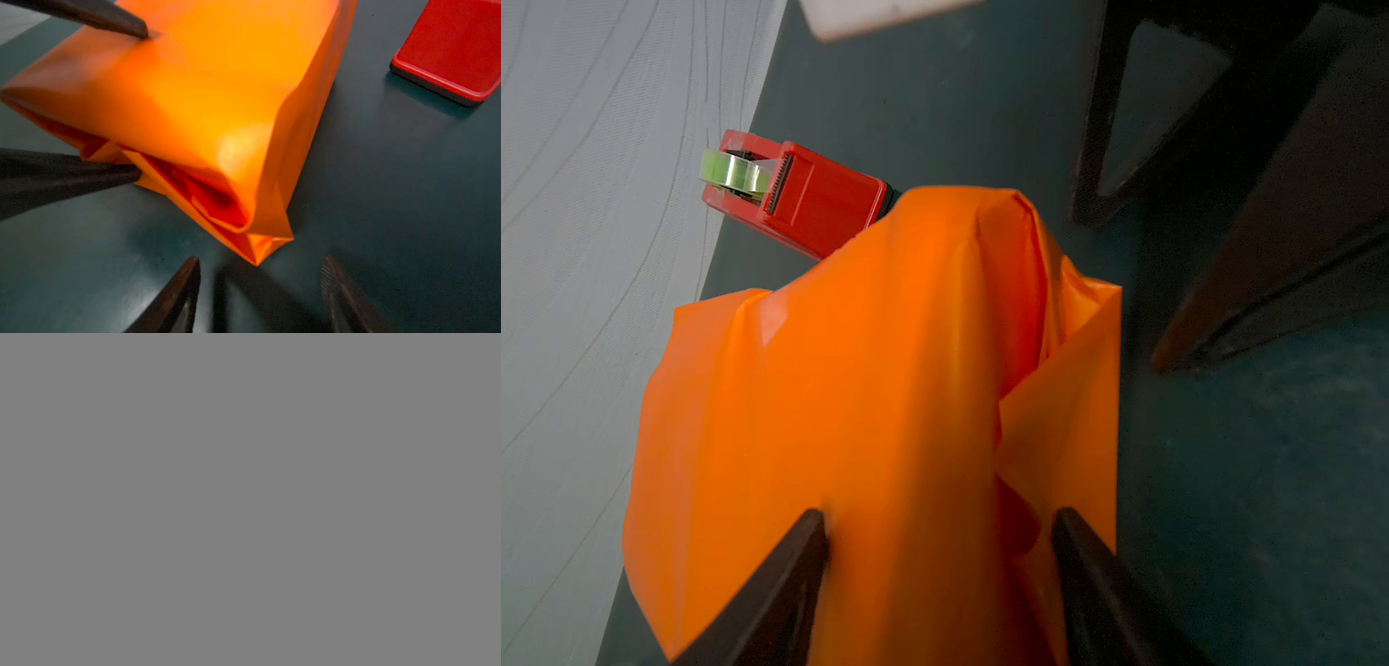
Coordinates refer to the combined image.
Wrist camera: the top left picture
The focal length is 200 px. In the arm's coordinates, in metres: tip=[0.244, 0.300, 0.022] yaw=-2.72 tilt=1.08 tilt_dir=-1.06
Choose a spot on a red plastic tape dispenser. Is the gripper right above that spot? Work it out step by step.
Red plastic tape dispenser: pixel (461, 46)
Spot straight below the gripper: (255, 267)
Gap right in the picture ≈ 0.130 m
Gap up in the picture ≈ 0.103 m
Picture right, in the arm's axes = (cos(yaw), sin(yaw)) = (cos(-2.72), sin(-2.72)) = (-0.912, -0.409)
Picture up, in the arm's axes = (-sin(yaw), cos(yaw)) = (0.409, -0.912)
Move = gap right × picture right + gap up × picture up = 0.130 × (-0.912, -0.409) + 0.103 × (0.409, -0.912) = (-0.076, -0.147) m
Target = tip + move = (0.244, 0.300) + (-0.076, -0.147) = (0.168, 0.153) m
Distance to move = √((-0.076)² + (-0.147)²) = 0.165 m
Lined up (within 0.02 m)? 0.165 ≥ 0.02, so no
